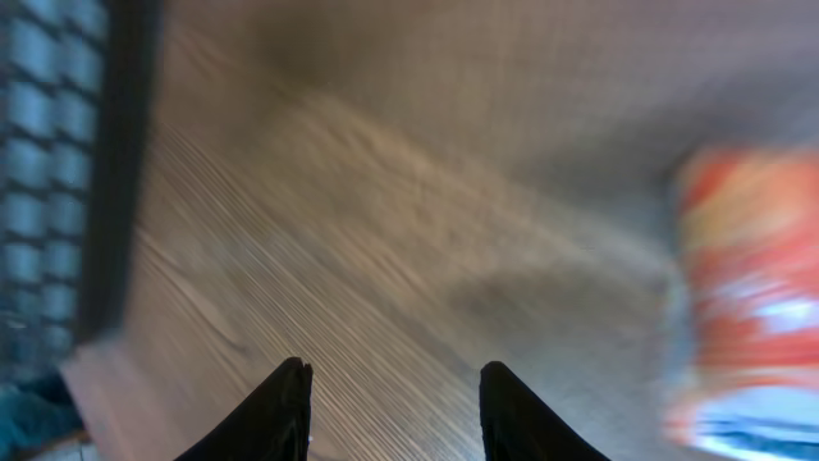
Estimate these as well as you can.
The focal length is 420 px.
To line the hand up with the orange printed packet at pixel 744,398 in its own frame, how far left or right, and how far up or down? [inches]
3.9 right, 1.0 down

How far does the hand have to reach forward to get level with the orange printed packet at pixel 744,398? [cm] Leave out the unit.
1.9

